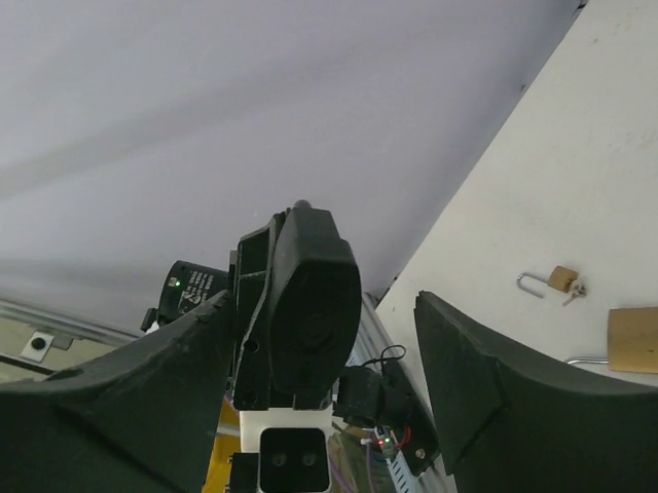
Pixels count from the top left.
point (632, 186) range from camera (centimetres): 48.4
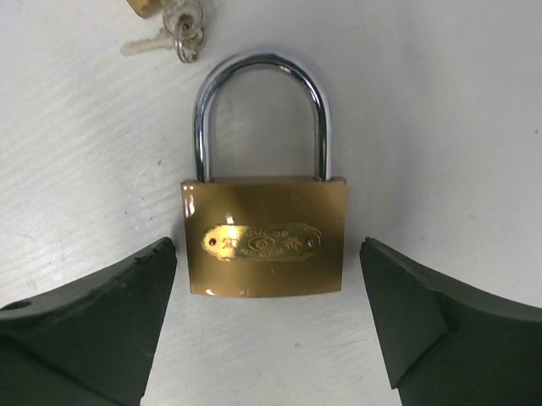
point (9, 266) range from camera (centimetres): 15.5
